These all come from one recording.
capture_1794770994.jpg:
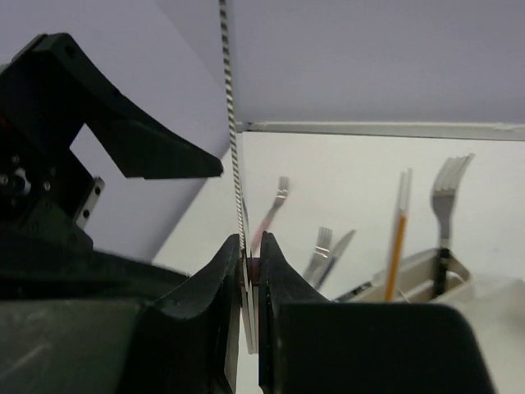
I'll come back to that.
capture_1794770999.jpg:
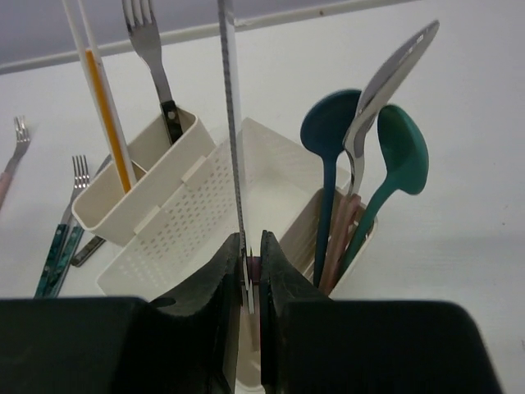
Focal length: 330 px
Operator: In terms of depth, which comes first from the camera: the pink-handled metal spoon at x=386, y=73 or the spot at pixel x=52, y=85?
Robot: The pink-handled metal spoon at x=386, y=73
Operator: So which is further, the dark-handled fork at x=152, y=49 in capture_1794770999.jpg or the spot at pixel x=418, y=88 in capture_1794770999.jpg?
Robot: The spot at pixel x=418, y=88 in capture_1794770999.jpg
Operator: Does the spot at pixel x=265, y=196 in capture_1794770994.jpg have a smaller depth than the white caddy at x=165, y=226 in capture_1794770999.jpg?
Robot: No
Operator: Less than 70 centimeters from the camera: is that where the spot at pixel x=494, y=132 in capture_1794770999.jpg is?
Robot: Yes
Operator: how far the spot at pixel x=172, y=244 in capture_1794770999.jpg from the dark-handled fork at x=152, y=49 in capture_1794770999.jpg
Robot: Approximately 17.4 centimeters
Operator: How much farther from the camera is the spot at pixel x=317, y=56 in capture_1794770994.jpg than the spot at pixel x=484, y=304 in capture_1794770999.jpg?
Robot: 33.9 centimeters
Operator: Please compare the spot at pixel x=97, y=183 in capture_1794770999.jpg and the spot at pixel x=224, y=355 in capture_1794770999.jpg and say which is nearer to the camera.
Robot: The spot at pixel x=224, y=355 in capture_1794770999.jpg
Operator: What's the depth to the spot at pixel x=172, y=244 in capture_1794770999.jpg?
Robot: Approximately 31.6 centimeters
